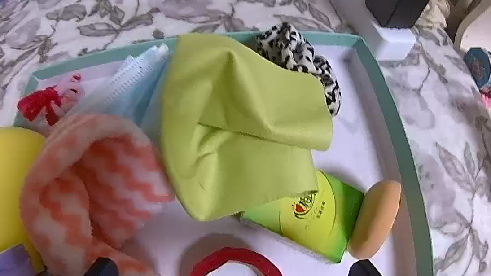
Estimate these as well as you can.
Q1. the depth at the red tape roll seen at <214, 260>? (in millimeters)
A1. The depth is 155 millimeters.

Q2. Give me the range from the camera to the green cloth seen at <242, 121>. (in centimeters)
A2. I'd say 13.2 centimeters.

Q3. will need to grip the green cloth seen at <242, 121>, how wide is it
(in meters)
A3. I'd estimate 0.081 meters.

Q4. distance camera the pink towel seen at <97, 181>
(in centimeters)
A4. About 13.4 centimeters from the camera.

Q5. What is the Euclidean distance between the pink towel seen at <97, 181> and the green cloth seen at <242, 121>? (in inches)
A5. 3.2 inches or so.

